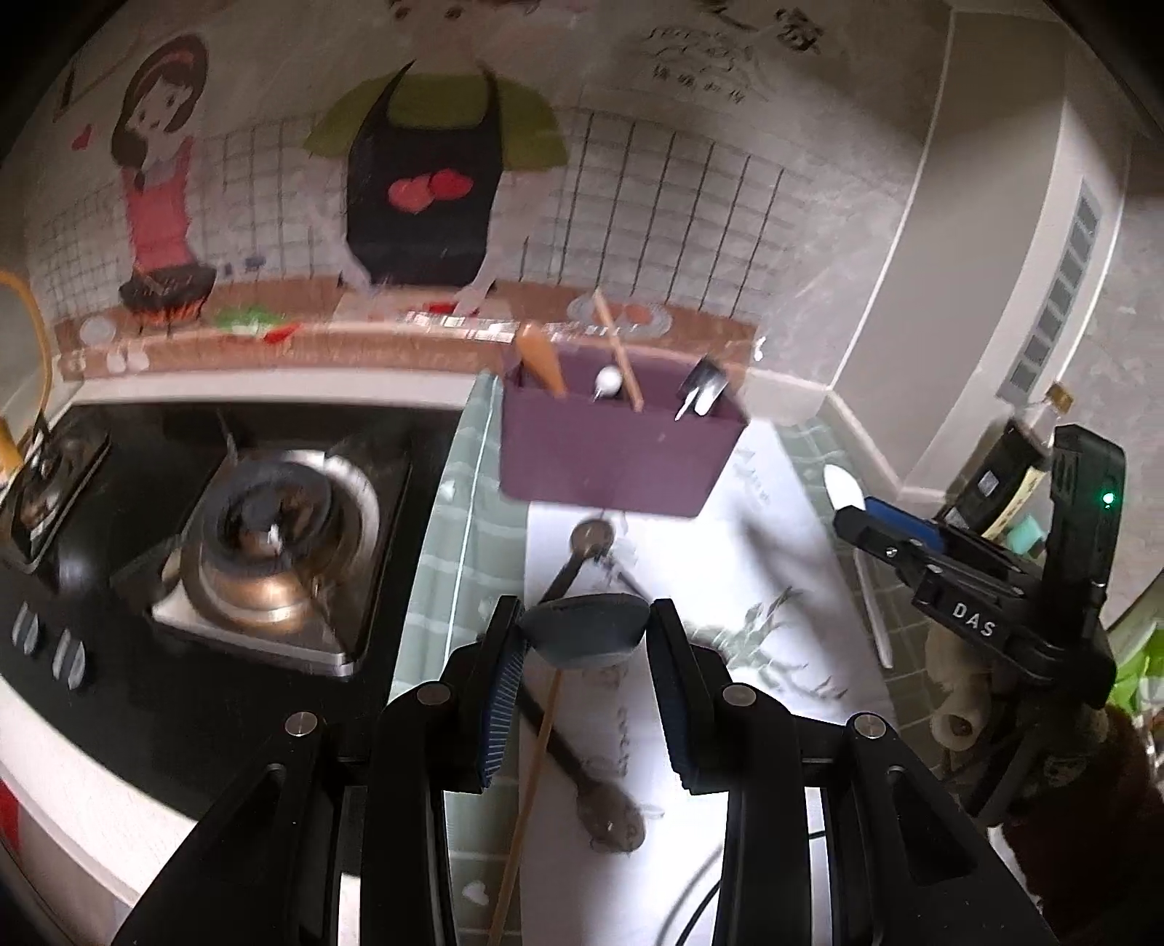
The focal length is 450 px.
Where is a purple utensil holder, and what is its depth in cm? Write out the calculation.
Location: (575, 448)
Edge pixels: (502, 417), (736, 442)
Size in pixels = √((736 - 502)² + (442 - 417)²) = 235 px
Actual size ≈ 17.7 cm
Depth = focal length · actual size / size in pixels = 450 · 17.7 / 235 = 33.9 cm
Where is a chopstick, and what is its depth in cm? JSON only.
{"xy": [632, 388], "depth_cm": 36.1}
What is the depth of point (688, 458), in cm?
34.1
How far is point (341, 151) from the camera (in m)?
0.30
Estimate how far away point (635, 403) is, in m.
0.36
